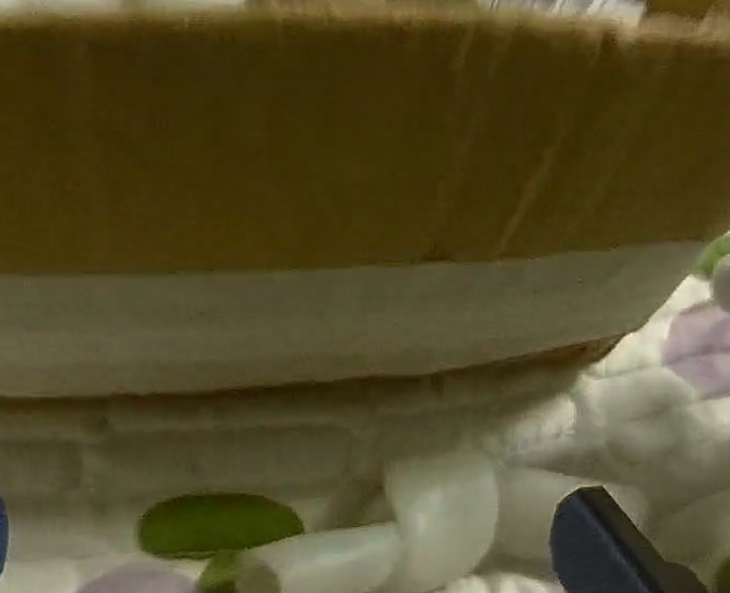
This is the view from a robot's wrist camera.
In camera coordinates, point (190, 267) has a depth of 8.8 cm.
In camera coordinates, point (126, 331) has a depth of 10.0 cm.
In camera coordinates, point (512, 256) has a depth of 10.2 cm.
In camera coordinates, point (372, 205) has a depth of 8.4 cm.
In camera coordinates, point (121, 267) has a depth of 8.5 cm.
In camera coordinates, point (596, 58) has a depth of 6.9 cm.
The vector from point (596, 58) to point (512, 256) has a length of 3.8 cm.
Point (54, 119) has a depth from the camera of 6.1 cm.
